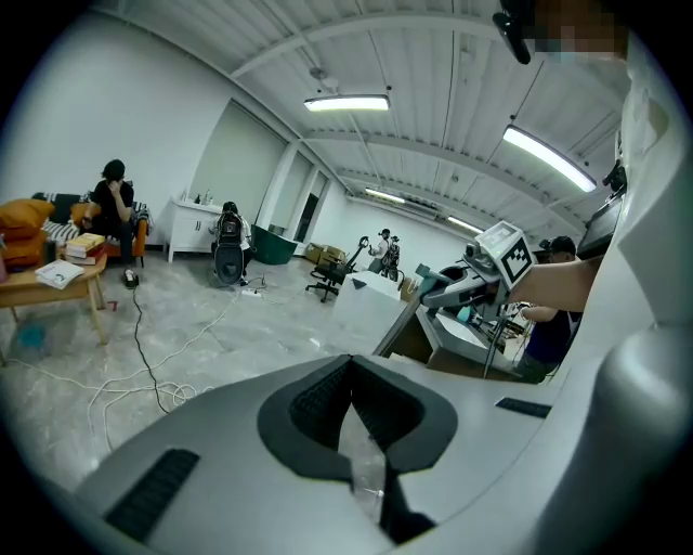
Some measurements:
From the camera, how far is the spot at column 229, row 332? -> The spot at column 229, row 332 sits about 3.6 feet away.
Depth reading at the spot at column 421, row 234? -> 15.3 feet or so.
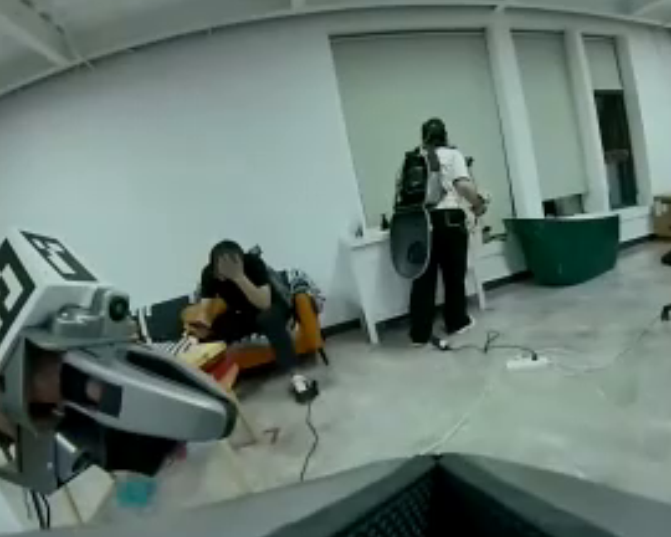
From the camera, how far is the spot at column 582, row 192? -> The spot at column 582, row 192 sits about 11.4 feet away.
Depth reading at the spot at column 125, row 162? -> 9.5 feet or so.
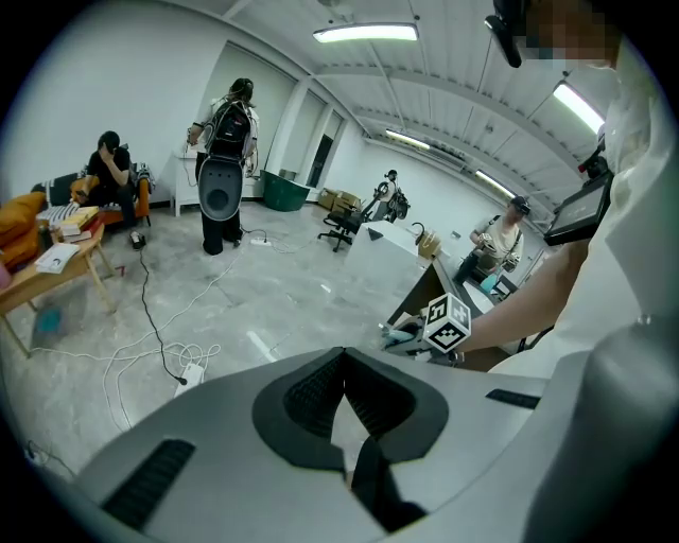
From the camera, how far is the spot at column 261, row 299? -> The spot at column 261, row 299 sits about 3.7 feet away.
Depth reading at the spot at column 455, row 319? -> 0.8 feet or so.
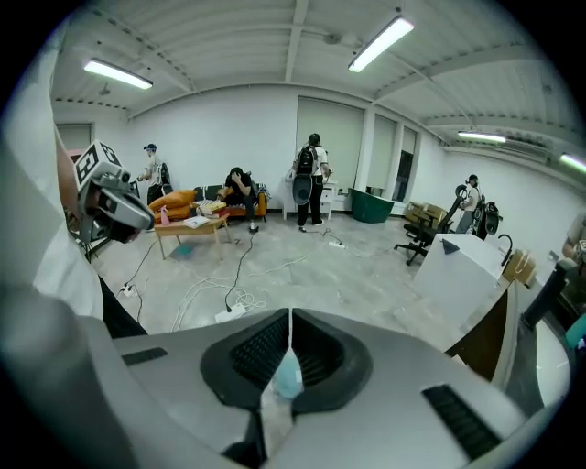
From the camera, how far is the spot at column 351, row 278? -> The spot at column 351, row 278 sits about 4.2 feet away.
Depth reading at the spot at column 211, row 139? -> 7.0 feet or so.
